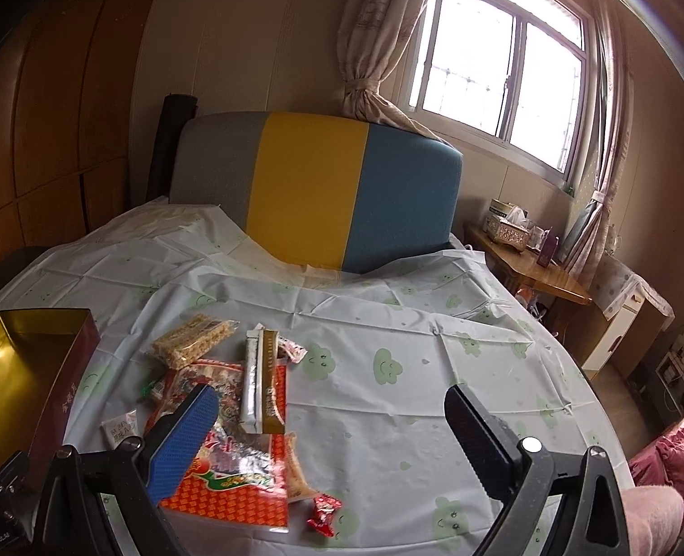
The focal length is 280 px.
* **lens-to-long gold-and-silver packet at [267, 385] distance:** 26.8 centimeters.
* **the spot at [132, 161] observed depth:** 112.2 centimeters.
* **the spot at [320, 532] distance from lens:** 16.4 centimeters.
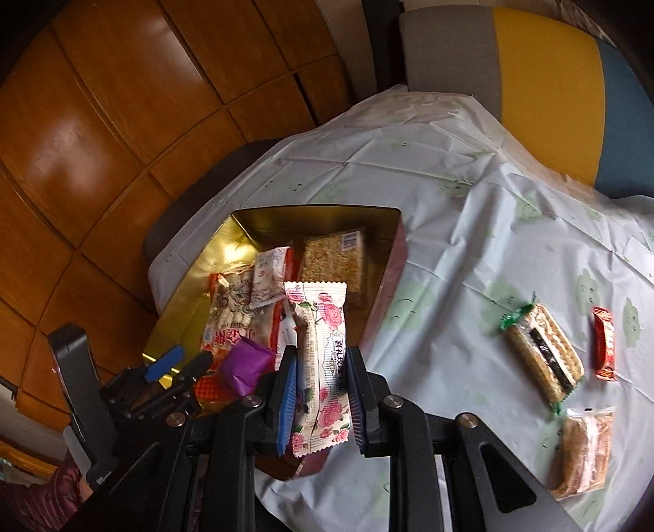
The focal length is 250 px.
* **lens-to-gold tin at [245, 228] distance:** 40.7 centimeters.
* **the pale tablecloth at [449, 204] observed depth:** 28.9 centimeters.
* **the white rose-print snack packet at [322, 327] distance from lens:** 11.1 centimeters.
